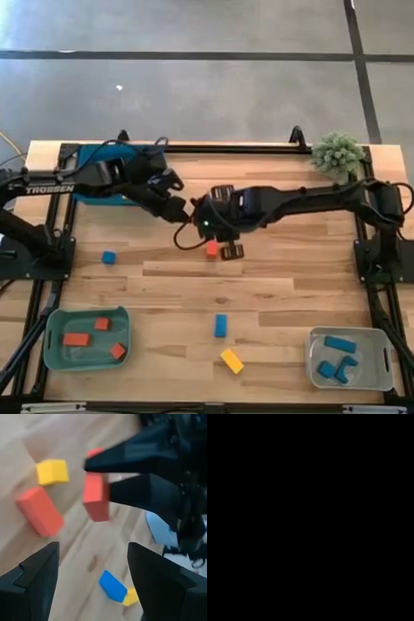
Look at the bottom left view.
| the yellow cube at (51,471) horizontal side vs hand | left |
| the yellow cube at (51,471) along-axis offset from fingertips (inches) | 6 |
